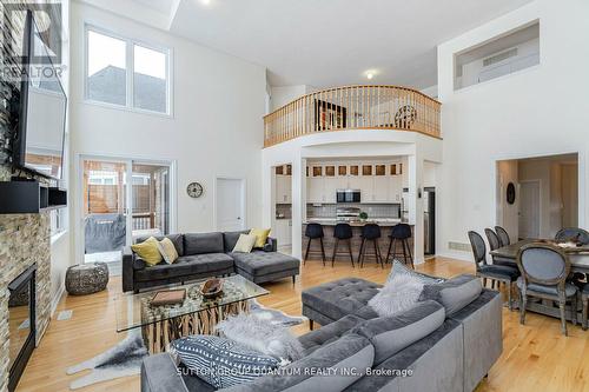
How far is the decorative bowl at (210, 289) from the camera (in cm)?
291.0
